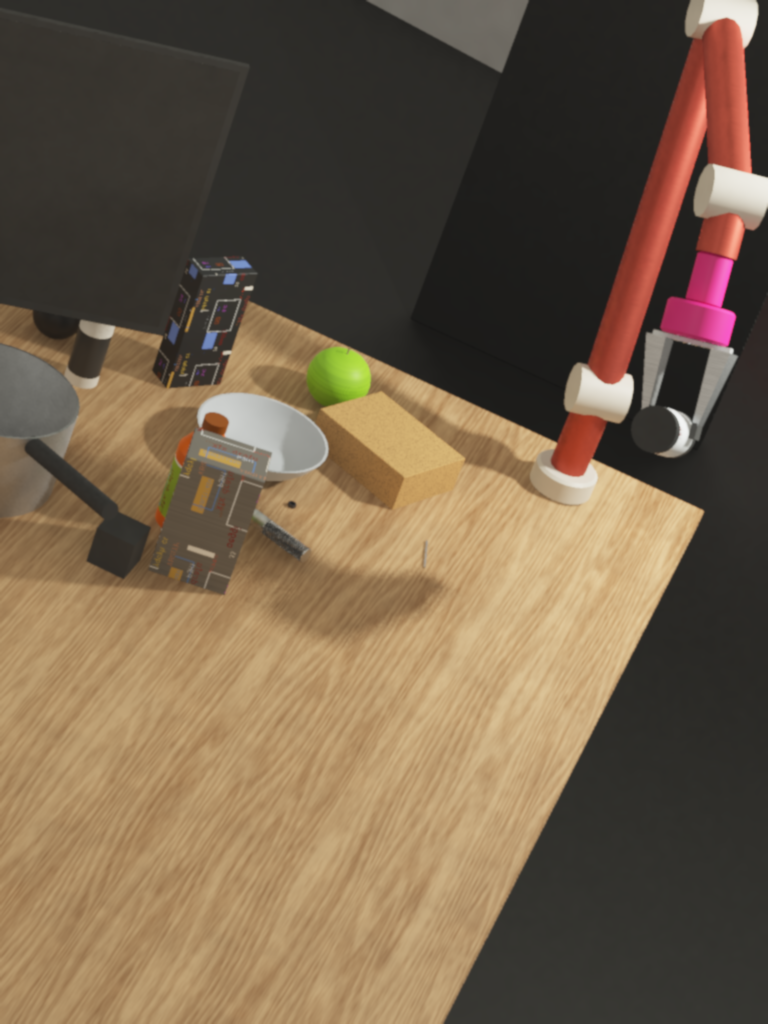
please estimate depth for the box at 388,450
(Unit: feet) approx. 12.5 ft
Can you estimate how far the bottle at 88,354 is from the box at 388,450? (Unit: feet) approx. 1.3 ft
camera distance: pixel 192,942 less than the bottle at 88,354? yes
Need depth of pixel 263,325 from the camera. (Unit: feet) approx. 13.3 ft
Give the depth of pixel 103,555 relative to the camera. (Unit: feet) approx. 11.4 ft
Is pixel 474,657 in excess of 6 ft from the lens? yes
How far are pixel 263,325 and pixel 728,266 from each other? (Unit: feet) approx. 2.5 ft
Say the depth of pixel 196,86. (Unit: feet) approx. 11.6 ft
